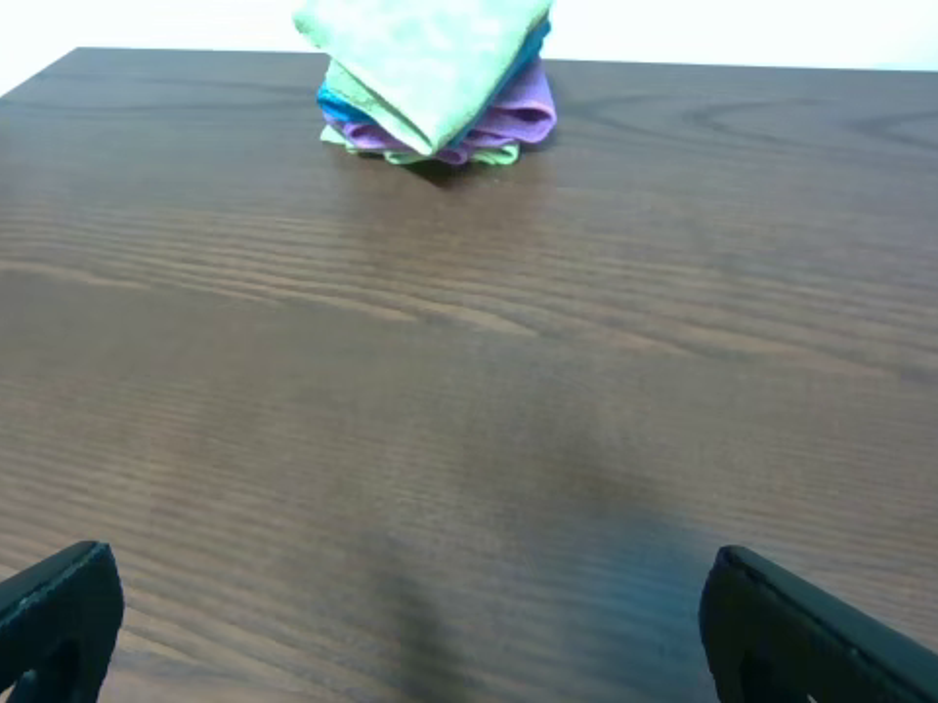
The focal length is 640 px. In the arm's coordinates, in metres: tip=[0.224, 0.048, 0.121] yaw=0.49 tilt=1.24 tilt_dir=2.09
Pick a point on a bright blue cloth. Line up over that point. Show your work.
Bright blue cloth: pixel (337, 108)
Spot straight below the gripper: below the picture
Gap right in the picture ≈ -0.053 m
Gap up in the picture ≈ 0.374 m
Picture right, in the arm's axes = (cos(yaw), sin(yaw)) = (cos(0.49), sin(0.49)) = (0.882, 0.471)
Picture up, in the arm's axes = (-sin(yaw), cos(yaw)) = (-0.471, 0.882)
Move = gap right × picture right + gap up × picture up = -0.053 × (0.882, 0.471) + 0.374 × (-0.471, 0.882) = (-0.223, 0.305) m
Goal = tip + move = (0.224, 0.048) + (-0.223, 0.305) = (0.001, 0.353) m
Length of the move = √((-0.223)² + 0.305²) = 0.378 m
Already lined up (within 0.02 m)? 0.378 ≥ 0.02, so no
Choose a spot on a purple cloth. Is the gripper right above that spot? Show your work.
Purple cloth: pixel (520, 118)
Spot straight below the gripper: below the picture
Gap right in the picture ≈ 0.069 m
Gap up in the picture ≈ 0.370 m
Picture right, in the arm's axes = (cos(yaw), sin(yaw)) = (cos(0.49), sin(0.49)) = (0.882, 0.471)
Picture up, in the arm's axes = (-sin(yaw), cos(yaw)) = (-0.471, 0.882)
Move = gap right × picture right + gap up × picture up = 0.069 × (0.882, 0.471) + 0.370 × (-0.471, 0.882) = (-0.113, 0.359) m
Goal = tip + move = (0.224, 0.048) + (-0.113, 0.359) = (0.111, 0.407) m
Length of the move = √((-0.113)² + 0.359²) = 0.376 m
Lined up (within 0.02 m)? 0.376 ≥ 0.02, so no
